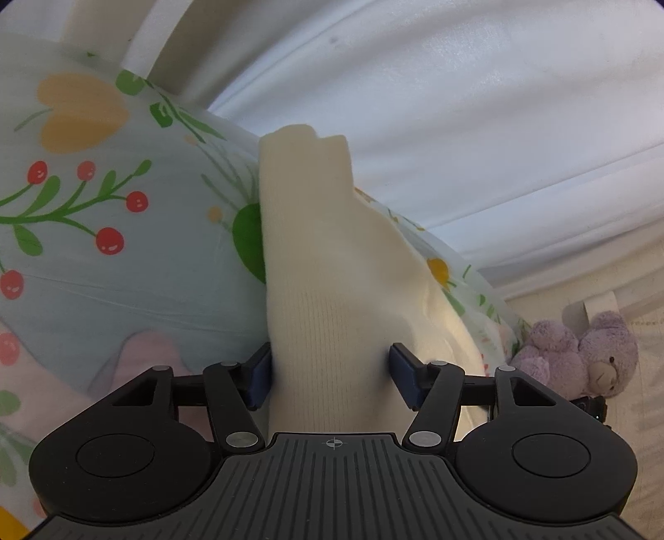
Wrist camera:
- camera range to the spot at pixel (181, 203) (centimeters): 14
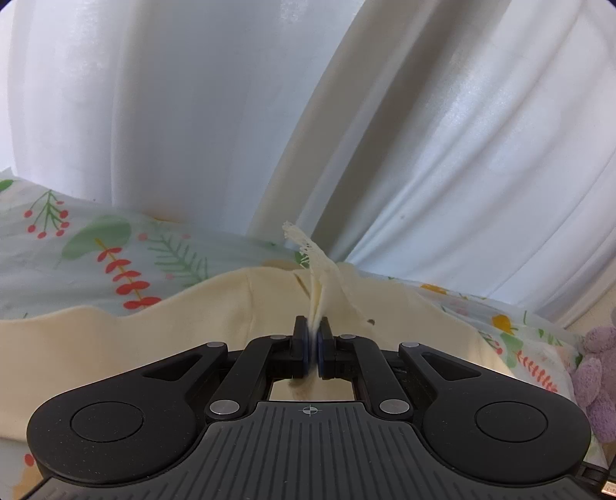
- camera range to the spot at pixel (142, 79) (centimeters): 20
